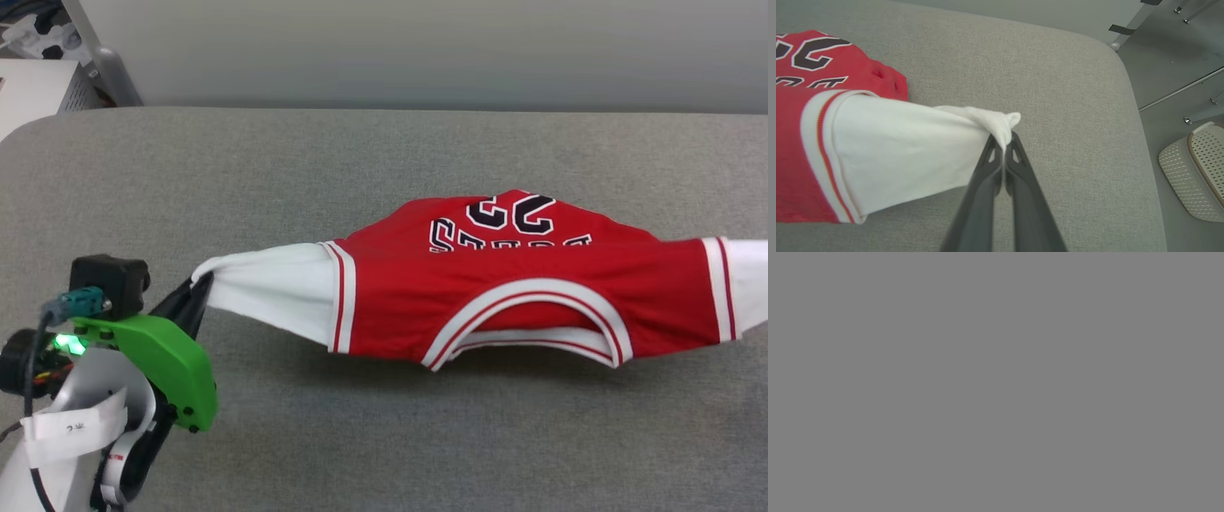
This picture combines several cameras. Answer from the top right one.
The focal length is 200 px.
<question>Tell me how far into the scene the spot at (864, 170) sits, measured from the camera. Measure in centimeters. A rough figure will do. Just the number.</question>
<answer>11</answer>
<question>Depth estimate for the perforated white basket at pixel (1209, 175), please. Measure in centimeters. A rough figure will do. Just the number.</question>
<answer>57</answer>
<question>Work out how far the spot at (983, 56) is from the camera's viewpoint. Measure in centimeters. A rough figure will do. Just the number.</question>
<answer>32</answer>
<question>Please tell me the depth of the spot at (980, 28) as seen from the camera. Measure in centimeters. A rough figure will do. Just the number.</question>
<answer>36</answer>
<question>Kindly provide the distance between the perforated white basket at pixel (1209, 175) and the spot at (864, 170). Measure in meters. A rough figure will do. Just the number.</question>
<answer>0.83</answer>
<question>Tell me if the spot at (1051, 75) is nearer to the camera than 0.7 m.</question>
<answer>yes</answer>
